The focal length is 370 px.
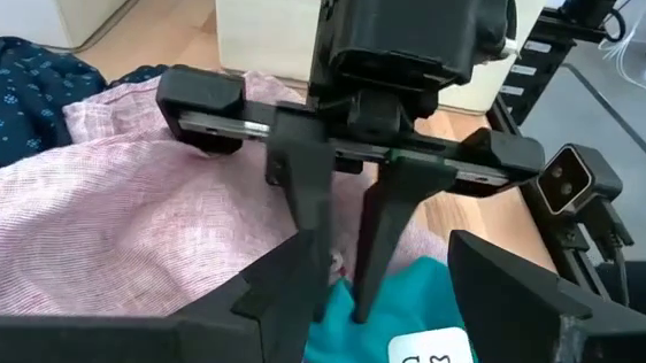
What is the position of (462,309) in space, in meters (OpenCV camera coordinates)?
(0.035, 0.033, 0.093)

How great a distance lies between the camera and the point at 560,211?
0.27 meters

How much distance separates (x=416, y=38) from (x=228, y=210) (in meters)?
0.11

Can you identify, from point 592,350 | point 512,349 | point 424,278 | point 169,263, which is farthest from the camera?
point 424,278

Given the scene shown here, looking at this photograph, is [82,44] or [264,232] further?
[82,44]

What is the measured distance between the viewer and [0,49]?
8.60 inches

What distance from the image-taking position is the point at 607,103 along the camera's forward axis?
2.36 meters

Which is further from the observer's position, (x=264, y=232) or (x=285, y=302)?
(x=264, y=232)

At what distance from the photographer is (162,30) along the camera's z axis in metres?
0.42

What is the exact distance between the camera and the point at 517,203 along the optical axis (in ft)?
1.00

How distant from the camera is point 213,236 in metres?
0.16

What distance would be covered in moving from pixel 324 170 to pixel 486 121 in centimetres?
28.9

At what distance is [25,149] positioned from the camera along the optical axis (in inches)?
6.58

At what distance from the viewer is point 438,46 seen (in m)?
0.13

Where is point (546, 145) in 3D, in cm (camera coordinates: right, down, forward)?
(118.8, -19.2, 191.6)

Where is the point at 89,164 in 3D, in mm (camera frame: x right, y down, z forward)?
(-89, -6, 144)

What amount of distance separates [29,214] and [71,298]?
0.03 m

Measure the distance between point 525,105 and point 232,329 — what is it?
774 millimetres

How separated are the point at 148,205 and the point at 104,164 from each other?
0.03m

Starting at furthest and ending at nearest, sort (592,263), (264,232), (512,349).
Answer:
(592,263), (264,232), (512,349)

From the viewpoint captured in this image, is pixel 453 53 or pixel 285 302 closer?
pixel 285 302

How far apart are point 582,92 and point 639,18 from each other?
106.6 cm

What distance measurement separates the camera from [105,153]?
0.493 ft
